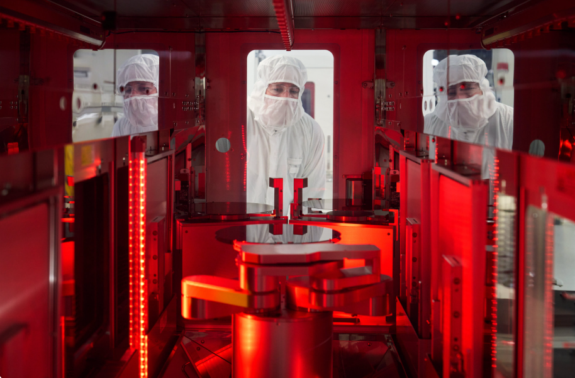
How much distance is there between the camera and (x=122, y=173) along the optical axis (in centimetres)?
177

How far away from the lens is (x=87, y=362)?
1479mm

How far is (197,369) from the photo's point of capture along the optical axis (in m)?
2.60

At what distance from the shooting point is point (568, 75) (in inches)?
66.3

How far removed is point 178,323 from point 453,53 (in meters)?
2.12

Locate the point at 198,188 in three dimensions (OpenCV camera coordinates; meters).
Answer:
(-0.65, 0.00, 3.82)

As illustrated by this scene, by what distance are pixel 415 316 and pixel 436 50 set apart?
4.78 feet

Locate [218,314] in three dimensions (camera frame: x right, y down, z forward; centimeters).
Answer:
(-21, 38, 161)

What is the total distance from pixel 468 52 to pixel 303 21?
2009 mm

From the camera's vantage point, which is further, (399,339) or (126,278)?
(399,339)

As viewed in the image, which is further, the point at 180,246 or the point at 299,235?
the point at 180,246

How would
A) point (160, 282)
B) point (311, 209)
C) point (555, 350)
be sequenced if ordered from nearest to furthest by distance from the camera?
point (555, 350)
point (160, 282)
point (311, 209)

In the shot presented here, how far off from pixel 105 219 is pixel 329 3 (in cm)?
239

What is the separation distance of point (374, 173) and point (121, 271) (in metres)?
2.36

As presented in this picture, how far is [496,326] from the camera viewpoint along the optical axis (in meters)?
1.24

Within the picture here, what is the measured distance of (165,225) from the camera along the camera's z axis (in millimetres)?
2322

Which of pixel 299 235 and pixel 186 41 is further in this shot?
pixel 186 41

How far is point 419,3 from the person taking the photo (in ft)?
11.2

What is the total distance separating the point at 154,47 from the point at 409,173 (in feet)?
5.63

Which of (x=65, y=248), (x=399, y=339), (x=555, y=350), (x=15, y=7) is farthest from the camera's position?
(x=399, y=339)

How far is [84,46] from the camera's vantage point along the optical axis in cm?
179

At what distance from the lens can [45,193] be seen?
3.38 feet

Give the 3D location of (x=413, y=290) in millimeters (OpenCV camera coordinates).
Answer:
(574, 464, 2393)
